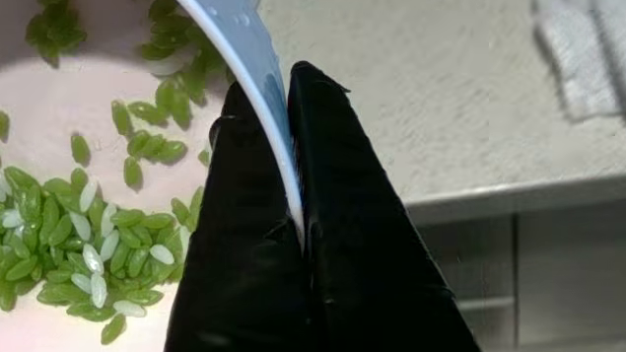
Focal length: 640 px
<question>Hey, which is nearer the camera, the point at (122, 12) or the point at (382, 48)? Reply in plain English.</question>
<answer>The point at (122, 12), I think.</answer>
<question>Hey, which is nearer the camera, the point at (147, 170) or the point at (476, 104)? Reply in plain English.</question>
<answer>The point at (147, 170), I think.</answer>
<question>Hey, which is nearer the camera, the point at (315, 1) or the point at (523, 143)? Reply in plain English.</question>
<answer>The point at (523, 143), I think.</answer>
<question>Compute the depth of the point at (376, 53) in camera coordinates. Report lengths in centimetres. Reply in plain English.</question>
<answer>About 39 cm from the camera.</answer>
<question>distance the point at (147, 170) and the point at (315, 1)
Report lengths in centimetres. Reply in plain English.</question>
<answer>roughly 28 cm</answer>
